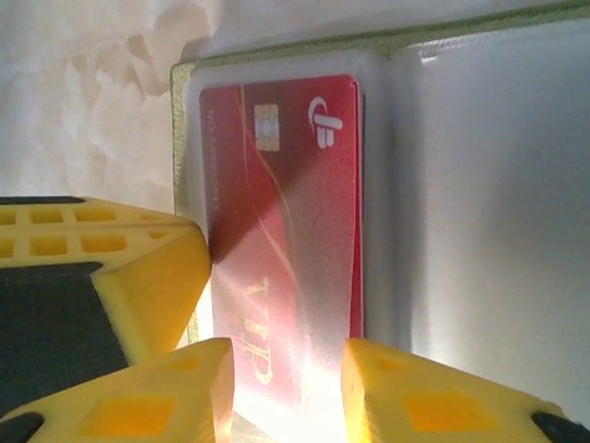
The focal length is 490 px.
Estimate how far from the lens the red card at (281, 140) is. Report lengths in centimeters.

Close to 11.3 cm.

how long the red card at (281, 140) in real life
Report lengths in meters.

I'd say 0.082 m.

